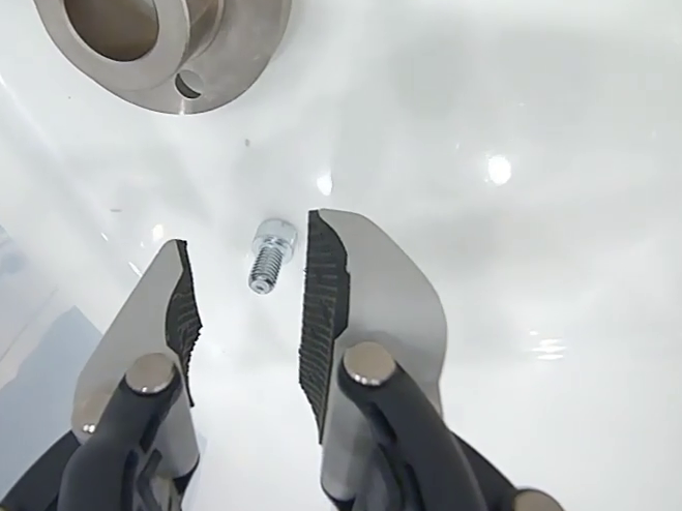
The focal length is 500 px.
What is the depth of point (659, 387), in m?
0.162
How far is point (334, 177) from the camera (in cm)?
13.0
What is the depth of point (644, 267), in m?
0.129
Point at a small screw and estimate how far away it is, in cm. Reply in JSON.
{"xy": [275, 239], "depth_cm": 14.6}
